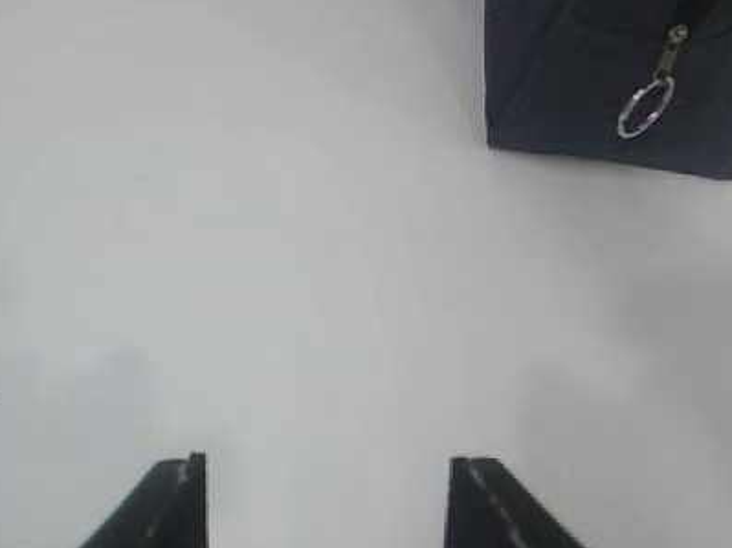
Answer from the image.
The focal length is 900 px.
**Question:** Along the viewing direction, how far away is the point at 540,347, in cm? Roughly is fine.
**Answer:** 39

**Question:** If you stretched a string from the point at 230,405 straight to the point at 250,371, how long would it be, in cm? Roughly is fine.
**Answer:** 2

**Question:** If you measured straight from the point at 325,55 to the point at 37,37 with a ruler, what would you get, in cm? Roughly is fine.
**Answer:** 15

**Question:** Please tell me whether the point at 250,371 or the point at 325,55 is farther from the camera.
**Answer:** point at 325,55

